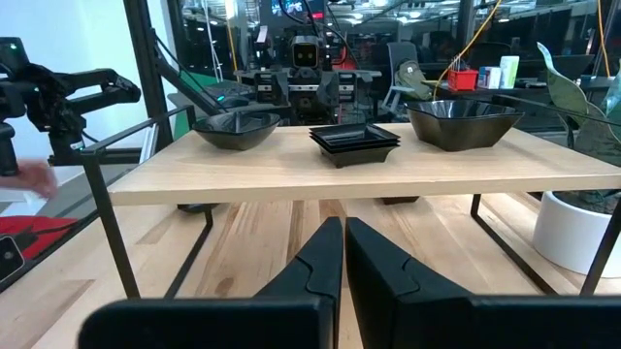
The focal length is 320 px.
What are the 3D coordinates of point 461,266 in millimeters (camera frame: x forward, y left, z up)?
(369, -176, -107)

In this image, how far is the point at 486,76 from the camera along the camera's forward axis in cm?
282.1

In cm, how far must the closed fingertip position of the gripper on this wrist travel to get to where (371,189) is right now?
13.1

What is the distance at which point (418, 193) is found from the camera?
23.8cm

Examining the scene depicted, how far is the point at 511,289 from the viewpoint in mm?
332

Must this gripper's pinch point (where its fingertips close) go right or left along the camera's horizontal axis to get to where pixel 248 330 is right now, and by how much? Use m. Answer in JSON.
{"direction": "left", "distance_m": 0.018}

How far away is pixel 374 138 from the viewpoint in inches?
11.31

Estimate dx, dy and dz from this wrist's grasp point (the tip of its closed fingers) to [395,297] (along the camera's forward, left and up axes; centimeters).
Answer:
(-5.1, -0.5, -0.4)

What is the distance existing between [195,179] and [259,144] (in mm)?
99

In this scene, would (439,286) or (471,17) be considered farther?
(471,17)

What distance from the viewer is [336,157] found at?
26.2cm

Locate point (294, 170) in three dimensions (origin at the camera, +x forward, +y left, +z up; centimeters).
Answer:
(26.6, 1.5, 0.5)

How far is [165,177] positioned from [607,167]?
0.358 metres

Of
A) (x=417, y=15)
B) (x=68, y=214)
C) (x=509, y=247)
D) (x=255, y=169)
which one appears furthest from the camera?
(x=417, y=15)

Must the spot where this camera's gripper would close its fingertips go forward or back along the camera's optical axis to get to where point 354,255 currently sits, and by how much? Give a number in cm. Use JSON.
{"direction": "back", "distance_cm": 2.3}

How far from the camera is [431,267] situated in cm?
37.1

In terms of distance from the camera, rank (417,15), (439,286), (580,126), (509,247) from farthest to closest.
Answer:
(417,15) > (509,247) > (580,126) > (439,286)

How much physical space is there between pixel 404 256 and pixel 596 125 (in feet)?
1.157

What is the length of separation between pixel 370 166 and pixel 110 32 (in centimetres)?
313.8

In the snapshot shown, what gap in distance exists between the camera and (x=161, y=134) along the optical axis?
705mm

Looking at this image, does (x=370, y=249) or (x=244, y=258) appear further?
(x=244, y=258)

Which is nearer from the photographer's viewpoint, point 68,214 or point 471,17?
point 68,214

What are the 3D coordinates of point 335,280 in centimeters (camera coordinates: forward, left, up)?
(6.4, -0.5, -2.1)

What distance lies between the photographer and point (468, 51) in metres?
3.242

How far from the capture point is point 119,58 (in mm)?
2709

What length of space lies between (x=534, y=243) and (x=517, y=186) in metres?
0.215

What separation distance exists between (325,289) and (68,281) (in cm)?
44.9
